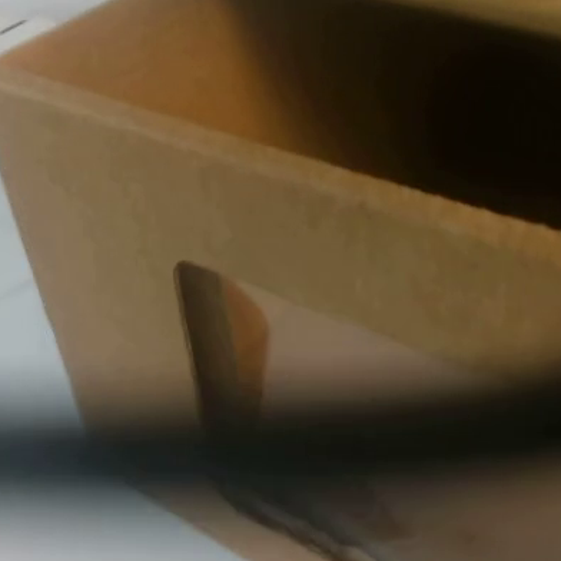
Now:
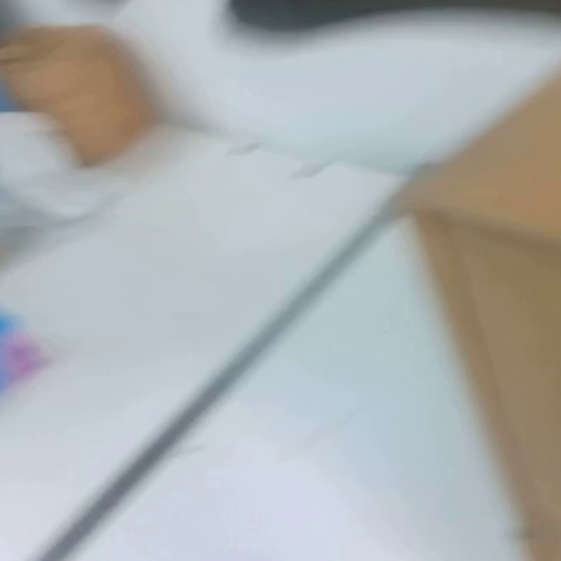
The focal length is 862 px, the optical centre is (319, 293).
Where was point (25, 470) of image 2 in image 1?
out of view
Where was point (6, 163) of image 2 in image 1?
out of view
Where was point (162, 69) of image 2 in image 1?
out of view
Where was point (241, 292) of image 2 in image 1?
out of view
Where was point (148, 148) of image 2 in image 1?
out of view
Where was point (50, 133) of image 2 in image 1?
out of view
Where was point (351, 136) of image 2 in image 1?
out of view
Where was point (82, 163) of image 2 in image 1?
out of view
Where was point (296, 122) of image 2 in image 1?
out of view
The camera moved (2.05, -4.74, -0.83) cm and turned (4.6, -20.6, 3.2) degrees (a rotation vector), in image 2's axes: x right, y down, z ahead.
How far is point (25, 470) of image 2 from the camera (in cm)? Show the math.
In image 1: out of view, so can't triangulate
Depth by eye ~ 69.5 cm
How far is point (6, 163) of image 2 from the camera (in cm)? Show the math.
In image 1: out of view, so can't triangulate
Depth by eye ~ 111.7 cm
